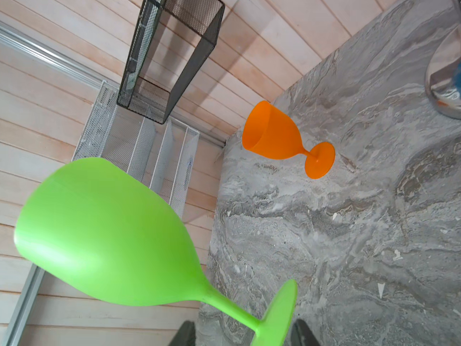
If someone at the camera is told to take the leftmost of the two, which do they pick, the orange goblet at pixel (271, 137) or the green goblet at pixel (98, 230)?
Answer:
the green goblet
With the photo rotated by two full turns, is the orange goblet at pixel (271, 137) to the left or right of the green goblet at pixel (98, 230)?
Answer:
right
